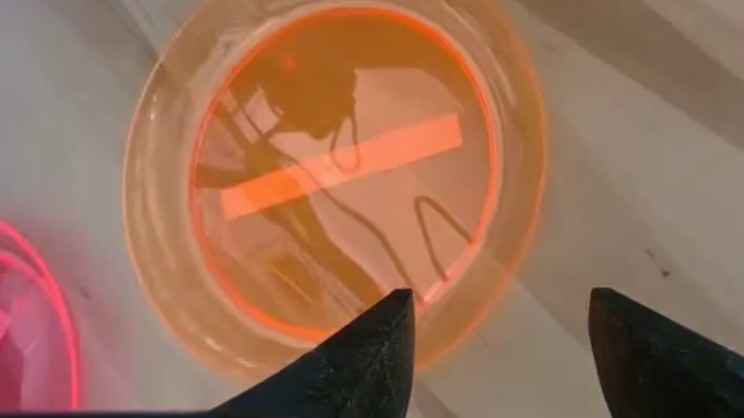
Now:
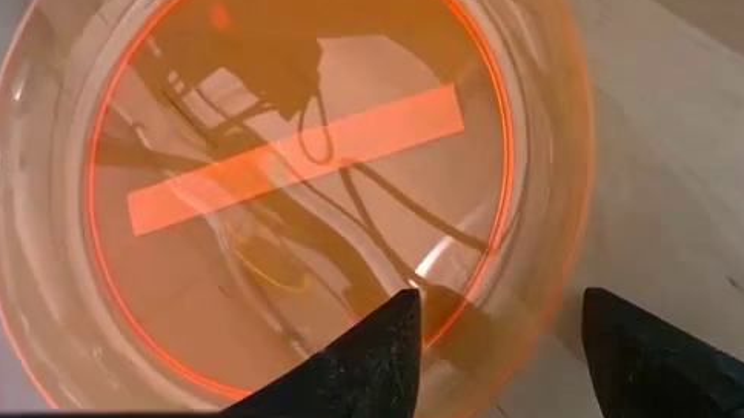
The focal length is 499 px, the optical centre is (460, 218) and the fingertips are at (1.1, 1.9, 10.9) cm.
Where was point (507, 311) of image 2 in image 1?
[488, 272]
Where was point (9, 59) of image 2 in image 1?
[144, 95]
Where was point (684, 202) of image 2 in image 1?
[611, 195]
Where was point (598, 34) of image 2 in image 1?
[553, 77]
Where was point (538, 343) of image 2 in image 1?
[511, 291]
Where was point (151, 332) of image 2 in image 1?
[233, 285]
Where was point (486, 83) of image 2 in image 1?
[478, 112]
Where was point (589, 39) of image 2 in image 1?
[545, 79]
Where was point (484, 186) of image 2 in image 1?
[474, 186]
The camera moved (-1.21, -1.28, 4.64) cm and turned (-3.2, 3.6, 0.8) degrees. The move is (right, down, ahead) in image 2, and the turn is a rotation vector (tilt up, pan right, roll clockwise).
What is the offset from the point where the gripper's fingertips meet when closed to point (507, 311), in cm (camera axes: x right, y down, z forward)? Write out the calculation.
Match in image 1: (488, 272)
Lens distortion: small
With the camera's turn undone = (488, 272) rotated by (3.2, -3.6, -0.8) degrees = (457, 244)
Disparity in y = 244 - 311 = -67 px
Pixels from centre = 244 - 218 = 26 px
Depth = (focal length * move down - pixels from centre * move ahead) / disparity = (499 * (-1.28) - 26 * 4.64) / (-67) = (-638.72 - 120.64) / (-67) = -759.36 / (-67) = 11.3 cm
Right of the camera = (x - centre x) * depth / focal length = (507 - 460) * 11.3 / 499 = 1.1 cm
Down from the camera = (y - centre y) * depth / focal length = (311 - 218) * 11.3 / 499 = 2.1 cm
Offset = (right, down, depth) - fingertips = (1.1, 2.1, 11.3) - (1.1, 1.9, 10.9) = (0.0, 0.2, 0.4) cm
Between the fingers? yes
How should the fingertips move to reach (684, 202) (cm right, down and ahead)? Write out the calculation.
Match in image 1: (611, 195)
Lens distortion: small
With the camera's turn undone = (611, 195) rotated by (3.2, -3.6, -0.8) degrees = (577, 166)
Disparity in x = 577 - 684 = -107 px
Pixels from centre = 577 - 460 = 117 px
Depth = (focal length * move right - pixels from centre * move ahead) / disparity = (499 * (-1.21) - 117 * 4.64) / (-107) = (-603.79 - 542.88) / (-107) = -1146.67 / (-107) = 10.7 cm
Right of the camera = (x - centre x) * depth / focal length = (684 - 460) * 10.7 / 499 = 4.8 cm
Down from the camera = (y - centre y) * depth / focal length = (202 - 218) * 10.7 / 499 = -0.3 cm
Offset = (right, down, depth) - fingertips = (4.8, -0.3, 10.7) - (1.1, 1.9, 10.9) = (3.7, -2.2, -0.2) cm
Between the fingers? no
